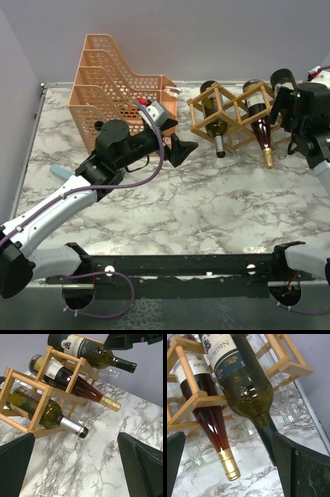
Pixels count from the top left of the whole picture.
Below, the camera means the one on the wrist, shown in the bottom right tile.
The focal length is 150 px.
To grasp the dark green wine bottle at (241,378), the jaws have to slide right.
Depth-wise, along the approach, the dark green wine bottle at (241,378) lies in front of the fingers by 9 centimetres.
